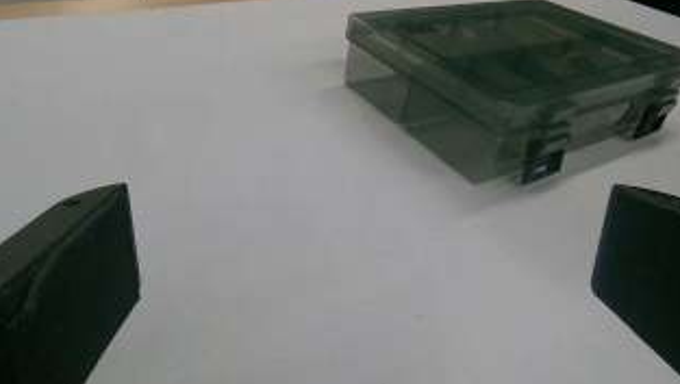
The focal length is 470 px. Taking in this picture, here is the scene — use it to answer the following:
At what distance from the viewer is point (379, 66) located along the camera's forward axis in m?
0.283

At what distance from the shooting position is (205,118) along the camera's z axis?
26.4 cm

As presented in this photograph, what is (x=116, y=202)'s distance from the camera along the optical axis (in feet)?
0.272

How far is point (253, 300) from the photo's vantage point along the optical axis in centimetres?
17.1

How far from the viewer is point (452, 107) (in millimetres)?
242

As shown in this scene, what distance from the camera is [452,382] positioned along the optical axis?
6.23 inches

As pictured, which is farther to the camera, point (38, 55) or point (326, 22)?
point (326, 22)

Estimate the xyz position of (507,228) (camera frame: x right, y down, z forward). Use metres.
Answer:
(0.078, 0.017, 0.226)

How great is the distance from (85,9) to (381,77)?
0.975 feet

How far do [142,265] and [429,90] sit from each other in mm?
166

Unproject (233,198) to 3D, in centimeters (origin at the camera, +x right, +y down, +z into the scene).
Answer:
(-4.9, 0.3, 21.4)

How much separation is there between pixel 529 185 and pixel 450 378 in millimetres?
135

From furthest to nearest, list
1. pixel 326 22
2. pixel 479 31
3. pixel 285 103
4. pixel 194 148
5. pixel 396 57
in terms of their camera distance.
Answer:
pixel 326 22, pixel 479 31, pixel 285 103, pixel 396 57, pixel 194 148

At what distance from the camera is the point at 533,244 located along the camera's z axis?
0.221 meters

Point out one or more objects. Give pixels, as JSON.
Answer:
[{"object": "box", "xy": [518, 81]}]

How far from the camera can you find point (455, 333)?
174 millimetres

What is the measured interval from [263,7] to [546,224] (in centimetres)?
31.3

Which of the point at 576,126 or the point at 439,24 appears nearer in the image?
the point at 576,126
